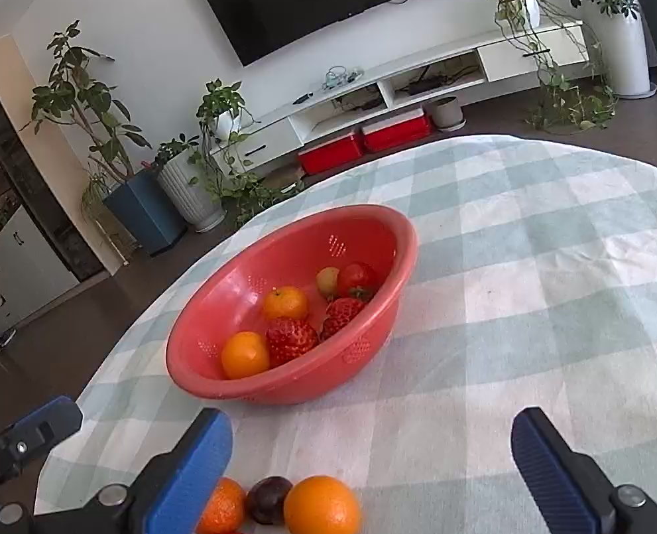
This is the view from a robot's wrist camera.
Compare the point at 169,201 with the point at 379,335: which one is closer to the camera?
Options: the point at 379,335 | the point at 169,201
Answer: the point at 379,335
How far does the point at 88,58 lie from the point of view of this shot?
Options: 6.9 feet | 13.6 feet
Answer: 6.9 feet
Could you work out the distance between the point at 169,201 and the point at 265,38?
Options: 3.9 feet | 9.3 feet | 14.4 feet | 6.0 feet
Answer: 3.9 feet
